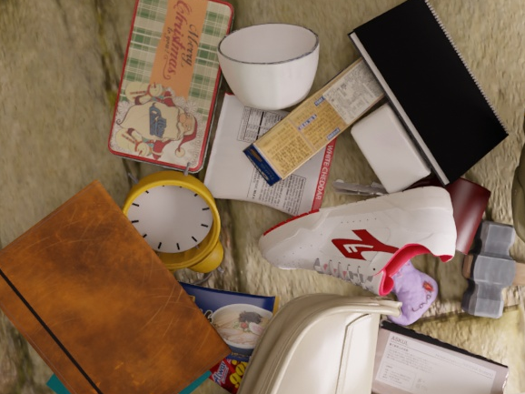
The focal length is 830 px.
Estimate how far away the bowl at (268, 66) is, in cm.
95.7
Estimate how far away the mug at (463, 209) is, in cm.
102.5
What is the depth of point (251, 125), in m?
0.99
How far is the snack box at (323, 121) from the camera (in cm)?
98.0
